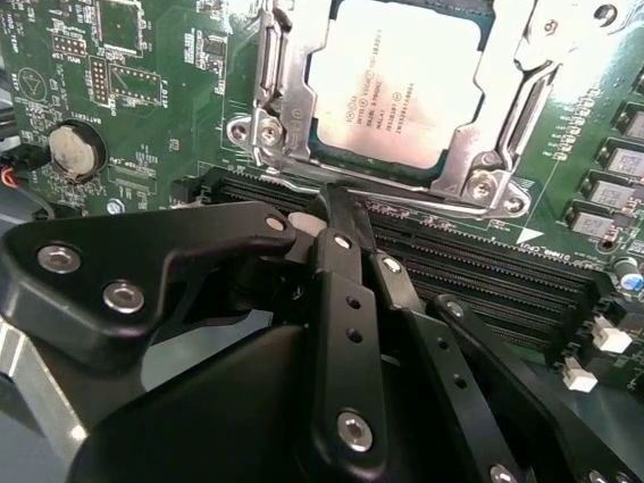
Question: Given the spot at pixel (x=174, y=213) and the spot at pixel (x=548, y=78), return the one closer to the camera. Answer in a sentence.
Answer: Of the spot at pixel (x=174, y=213) and the spot at pixel (x=548, y=78), nearest the camera position is the spot at pixel (x=174, y=213).

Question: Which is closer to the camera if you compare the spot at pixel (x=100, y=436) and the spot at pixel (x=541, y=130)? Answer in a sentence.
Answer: The nearer to the camera, of the spot at pixel (x=100, y=436) and the spot at pixel (x=541, y=130), is the spot at pixel (x=100, y=436).

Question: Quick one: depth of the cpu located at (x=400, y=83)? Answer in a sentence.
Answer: Seen from the camera, the cpu located at (x=400, y=83) lies at a depth of 12.9 cm.

